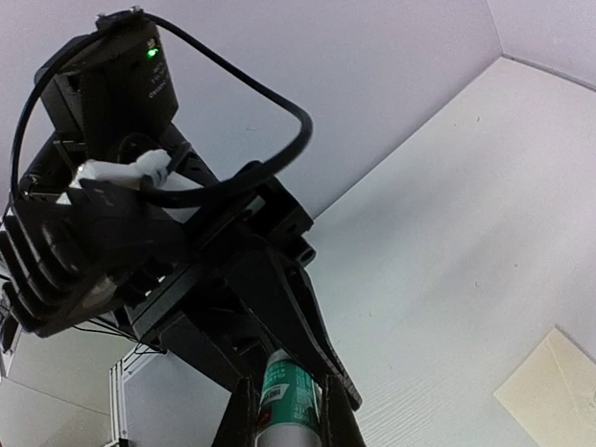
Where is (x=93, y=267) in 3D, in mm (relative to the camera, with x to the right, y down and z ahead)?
(-43, 9, 61)

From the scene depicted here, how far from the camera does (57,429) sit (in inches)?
52.75

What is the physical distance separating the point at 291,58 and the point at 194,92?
0.527 ft

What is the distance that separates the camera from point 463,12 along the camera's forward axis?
0.519m

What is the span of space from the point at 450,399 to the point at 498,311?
0.127 m

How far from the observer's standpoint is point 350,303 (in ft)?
1.665

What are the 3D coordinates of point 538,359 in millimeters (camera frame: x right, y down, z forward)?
(287, 160, 297)

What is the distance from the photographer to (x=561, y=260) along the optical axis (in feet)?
1.105

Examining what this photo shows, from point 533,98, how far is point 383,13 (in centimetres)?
32.0

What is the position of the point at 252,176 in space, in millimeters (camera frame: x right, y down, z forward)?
(-18, -19, 134)

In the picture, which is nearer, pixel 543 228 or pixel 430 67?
pixel 543 228

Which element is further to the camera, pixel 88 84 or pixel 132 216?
pixel 88 84

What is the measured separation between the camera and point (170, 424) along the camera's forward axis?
569mm

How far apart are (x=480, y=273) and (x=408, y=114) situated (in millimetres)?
354

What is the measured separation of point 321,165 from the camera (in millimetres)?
610

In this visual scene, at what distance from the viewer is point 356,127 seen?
59.0 centimetres

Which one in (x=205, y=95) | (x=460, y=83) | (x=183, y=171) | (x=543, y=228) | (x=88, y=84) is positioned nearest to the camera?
(x=88, y=84)

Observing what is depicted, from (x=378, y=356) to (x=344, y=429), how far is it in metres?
0.404

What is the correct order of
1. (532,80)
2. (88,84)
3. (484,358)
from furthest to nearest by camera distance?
(532,80) → (484,358) → (88,84)

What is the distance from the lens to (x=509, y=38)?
1.801 feet

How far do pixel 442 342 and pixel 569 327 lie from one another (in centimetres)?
17.0

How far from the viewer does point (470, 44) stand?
1.854ft

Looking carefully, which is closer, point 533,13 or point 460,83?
point 533,13
